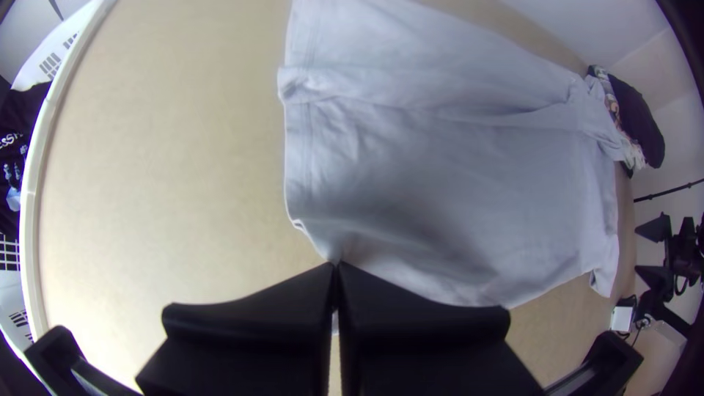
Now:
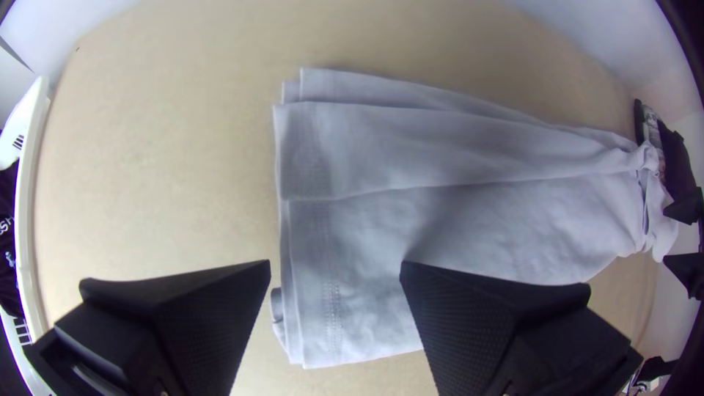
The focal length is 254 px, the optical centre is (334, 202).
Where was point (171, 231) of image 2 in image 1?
[215, 40]
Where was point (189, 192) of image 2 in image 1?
[232, 24]
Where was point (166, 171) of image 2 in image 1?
[218, 18]
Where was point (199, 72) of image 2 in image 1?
out of view
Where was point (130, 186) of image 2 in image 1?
[188, 27]
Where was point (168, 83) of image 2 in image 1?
out of view
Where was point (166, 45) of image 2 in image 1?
out of view
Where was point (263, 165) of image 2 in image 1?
[279, 14]
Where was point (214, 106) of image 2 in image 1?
out of view
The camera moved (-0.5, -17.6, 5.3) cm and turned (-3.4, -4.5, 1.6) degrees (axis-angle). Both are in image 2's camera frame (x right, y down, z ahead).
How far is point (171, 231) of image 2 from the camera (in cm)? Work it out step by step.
Match in image 1: (215, 40)
Lens distortion: too large to triangulate
Depth by eye ≈ 12.7 cm
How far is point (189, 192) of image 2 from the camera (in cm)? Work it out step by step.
Match in image 1: (232, 24)
Lens distortion: too large to triangulate
Depth by eye ≈ 13.0 cm
